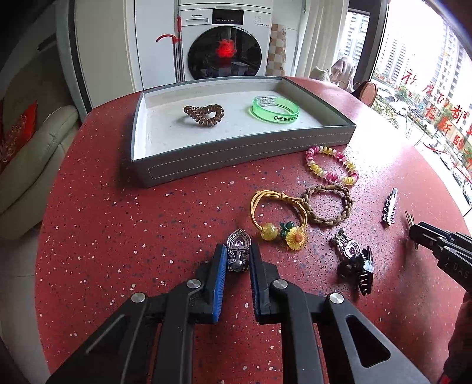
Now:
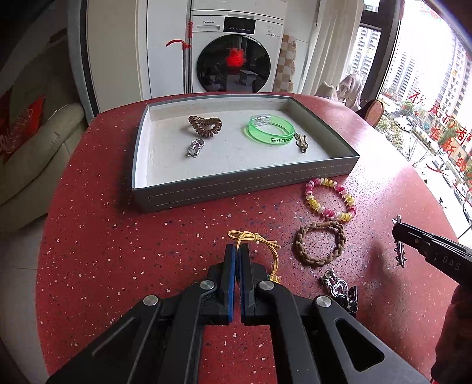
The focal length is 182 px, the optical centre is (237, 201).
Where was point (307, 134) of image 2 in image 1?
[305, 112]
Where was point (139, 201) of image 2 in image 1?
[139, 173]
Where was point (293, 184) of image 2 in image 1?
[293, 152]
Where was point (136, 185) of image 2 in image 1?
[135, 157]
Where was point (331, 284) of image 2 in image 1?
[343, 245]
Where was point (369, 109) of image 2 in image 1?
[362, 91]
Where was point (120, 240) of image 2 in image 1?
[120, 215]
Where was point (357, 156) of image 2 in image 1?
[354, 125]
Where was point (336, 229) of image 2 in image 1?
[342, 193]
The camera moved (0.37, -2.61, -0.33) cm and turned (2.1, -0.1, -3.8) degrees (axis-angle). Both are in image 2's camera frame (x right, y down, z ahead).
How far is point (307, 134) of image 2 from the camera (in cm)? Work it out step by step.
In image 1: (305, 112)
Lens distortion: too large to triangulate
Depth by eye ≈ 29.5 cm
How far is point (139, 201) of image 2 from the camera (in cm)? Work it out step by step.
In image 1: (139, 173)
Lens distortion: too large to triangulate
Depth by eye ≈ 15.4 cm
